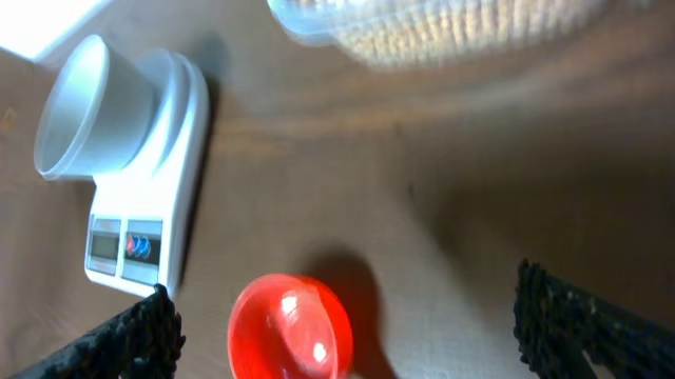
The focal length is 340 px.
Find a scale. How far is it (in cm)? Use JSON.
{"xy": [139, 215], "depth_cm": 29.2}
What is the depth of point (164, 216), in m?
0.27
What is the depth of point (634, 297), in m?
0.12
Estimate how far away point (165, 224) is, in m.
0.27
